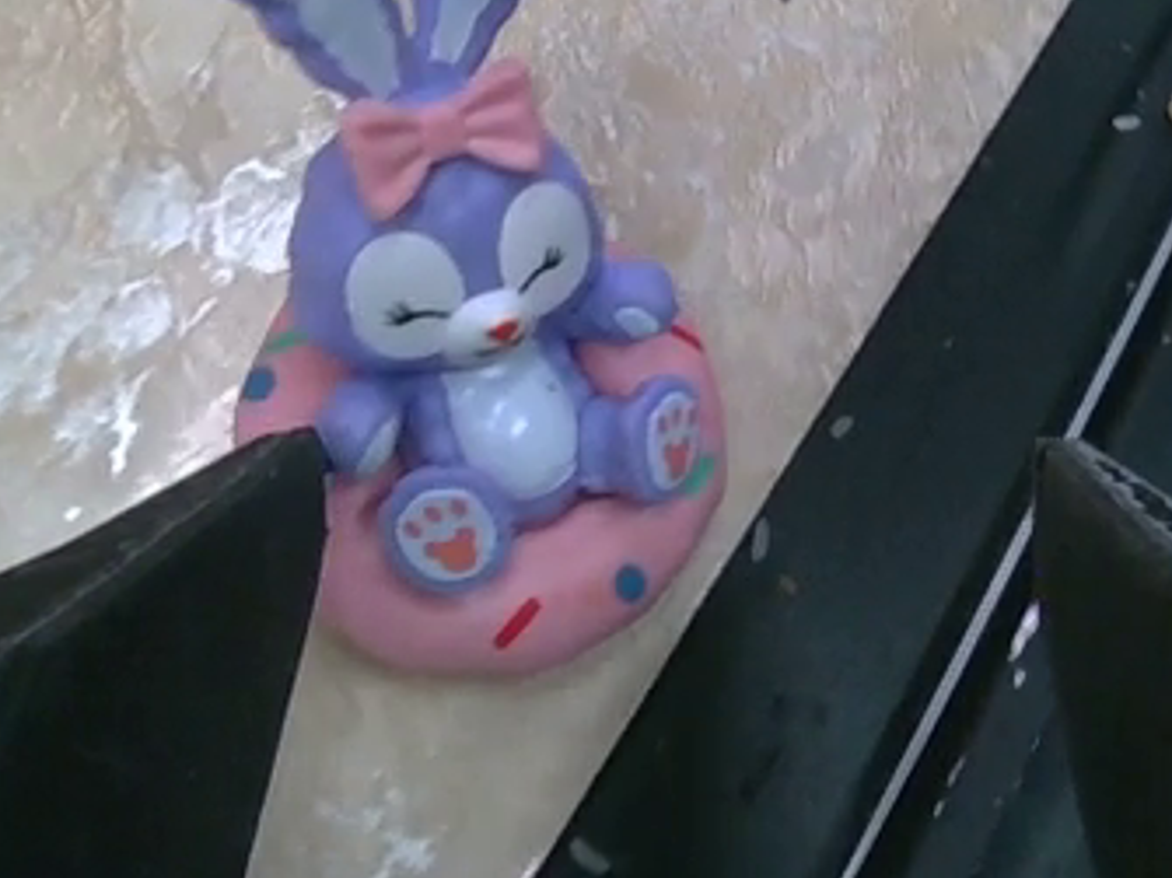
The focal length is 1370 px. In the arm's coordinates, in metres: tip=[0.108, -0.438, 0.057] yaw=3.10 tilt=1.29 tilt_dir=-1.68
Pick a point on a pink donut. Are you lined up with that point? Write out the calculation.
Pink donut: at (599, 564)
Where the gripper would land if lowered vertically: (637, 525)
Error right in the image ≈ -0.004 m
Error up in the image ≈ -0.004 m
Image right, in the arm's axes = (cos(yaw), sin(yaw)) = (cos(3.10), sin(3.10)) = (-0.999, 0.042)
Image up, in the arm's axes = (-sin(yaw), cos(yaw)) = (-0.042, -0.999)
Move = error right × image right + error up × image up = -0.004 × (-0.999, 0.042) + (-0.004) × (-0.042, -0.999) = (0.004, 0.004) m
Target = tip + move = (0.108, -0.438) + (0.004, 0.004) = (0.112, -0.434) m
Length of the move = √(0.004² + 0.004²) = 0.006 m
Lined up (within 0.02 m)? 0.006 < 0.02, so yes
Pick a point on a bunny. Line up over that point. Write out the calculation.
Bunny: at (453, 274)
Where the gripper would land if lowered vertically: (637, 525)
Error right in the image ≈ -0.026 m
Error up in the image ≈ 0.019 m
Image right, in the arm's axes = (cos(yaw), sin(yaw)) = (cos(3.10), sin(3.10)) = (-0.999, 0.042)
Image up, in the arm's axes = (-sin(yaw), cos(yaw)) = (-0.042, -0.999)
Move = error right × image right + error up × image up = -0.026 × (-0.999, 0.042) + 0.019 × (-0.042, -0.999) = (0.025, -0.020) m
Target = tip + move = (0.108, -0.438) + (0.025, -0.020) = (0.133, -0.458) m
Length of the move = √(0.025² + (-0.020)²) = 0.032 m
Lined up to begin with (within 0.02 m)? 0.032 ≥ 0.02, so no
